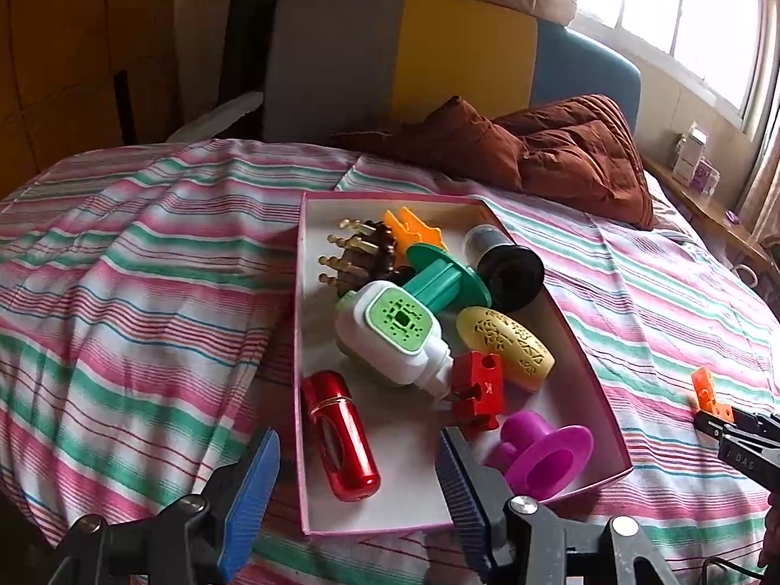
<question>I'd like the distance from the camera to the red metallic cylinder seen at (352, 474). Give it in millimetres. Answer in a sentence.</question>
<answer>The depth of the red metallic cylinder seen at (352, 474) is 163 mm.</answer>
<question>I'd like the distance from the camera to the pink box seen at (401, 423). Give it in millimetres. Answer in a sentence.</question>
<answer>The depth of the pink box seen at (401, 423) is 206 mm.</answer>
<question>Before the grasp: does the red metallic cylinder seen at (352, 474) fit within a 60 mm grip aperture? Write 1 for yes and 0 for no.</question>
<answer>1</answer>
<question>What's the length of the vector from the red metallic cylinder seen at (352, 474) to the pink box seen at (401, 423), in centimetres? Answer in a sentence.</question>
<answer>Between the red metallic cylinder seen at (352, 474) and the pink box seen at (401, 423), the distance is 5.3 cm.</answer>
